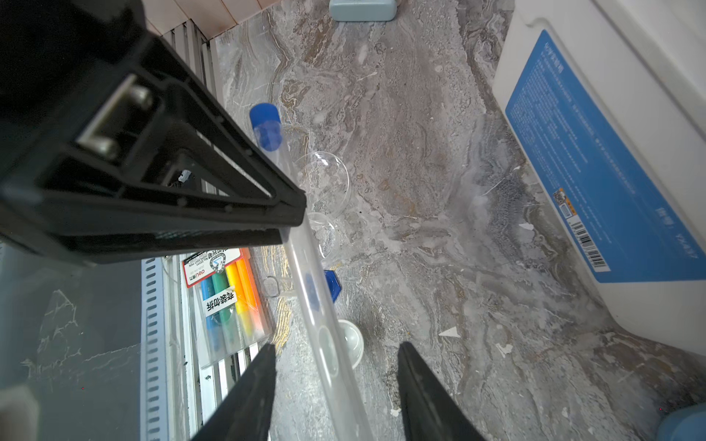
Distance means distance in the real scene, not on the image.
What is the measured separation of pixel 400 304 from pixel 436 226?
9.3cm

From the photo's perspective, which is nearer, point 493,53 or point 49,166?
point 49,166

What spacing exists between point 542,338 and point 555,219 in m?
0.111

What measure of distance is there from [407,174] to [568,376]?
0.235 metres

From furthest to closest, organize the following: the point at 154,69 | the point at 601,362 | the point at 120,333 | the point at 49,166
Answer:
the point at 120,333 > the point at 601,362 > the point at 154,69 > the point at 49,166

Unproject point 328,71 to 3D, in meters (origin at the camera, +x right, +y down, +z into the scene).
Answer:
(-0.012, -0.207, 0.379)

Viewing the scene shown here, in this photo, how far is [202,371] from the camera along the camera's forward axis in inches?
12.35

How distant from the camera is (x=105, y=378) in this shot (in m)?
0.349

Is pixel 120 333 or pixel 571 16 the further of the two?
pixel 120 333

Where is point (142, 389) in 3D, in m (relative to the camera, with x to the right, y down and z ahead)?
(-0.257, 0.218, 0.330)

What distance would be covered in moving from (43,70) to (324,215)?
266mm

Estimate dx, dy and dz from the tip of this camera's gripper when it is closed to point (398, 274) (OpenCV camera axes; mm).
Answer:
(72, 13, 187)

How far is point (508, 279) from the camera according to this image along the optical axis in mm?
251

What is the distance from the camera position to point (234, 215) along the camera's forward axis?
92mm

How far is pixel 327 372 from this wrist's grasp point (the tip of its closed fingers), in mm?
9

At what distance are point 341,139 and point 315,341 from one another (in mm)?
283

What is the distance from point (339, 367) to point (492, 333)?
22.2 centimetres

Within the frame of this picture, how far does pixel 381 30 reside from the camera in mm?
371

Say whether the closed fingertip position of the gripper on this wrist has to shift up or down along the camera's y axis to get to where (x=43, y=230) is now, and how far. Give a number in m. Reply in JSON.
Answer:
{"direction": "up", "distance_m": 0.046}

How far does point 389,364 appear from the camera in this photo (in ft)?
0.859

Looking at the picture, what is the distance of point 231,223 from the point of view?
0.299ft

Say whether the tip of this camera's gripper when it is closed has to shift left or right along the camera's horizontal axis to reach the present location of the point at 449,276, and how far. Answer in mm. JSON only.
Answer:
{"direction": "right", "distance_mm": 124}

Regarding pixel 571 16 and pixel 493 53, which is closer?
pixel 571 16

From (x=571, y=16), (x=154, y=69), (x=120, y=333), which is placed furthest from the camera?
(x=120, y=333)

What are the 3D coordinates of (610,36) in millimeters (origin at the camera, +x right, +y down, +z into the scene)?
(156, -95, 139)

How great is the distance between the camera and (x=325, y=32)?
0.400m

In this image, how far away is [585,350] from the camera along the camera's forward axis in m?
0.223
